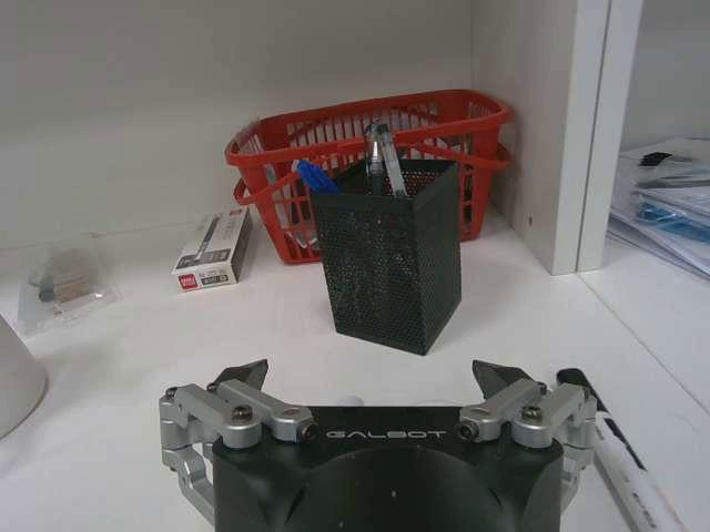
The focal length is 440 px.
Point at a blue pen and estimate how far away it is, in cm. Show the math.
Pixel: (313, 178)
Edges: (301, 160), (328, 193)
Apparent size = √((328 - 301)² + (193 - 160)²) = 43 px
Physical size ≈ 2.6 cm
Distance from the camera = focal length · physical size / apparent size = 440 · 2.6 / 43 = 26.6 cm
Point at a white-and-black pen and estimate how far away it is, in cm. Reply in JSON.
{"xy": [627, 467], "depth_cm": 18.7}
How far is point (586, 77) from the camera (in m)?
0.269
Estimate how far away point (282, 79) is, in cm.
48.5
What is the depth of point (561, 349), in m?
0.270
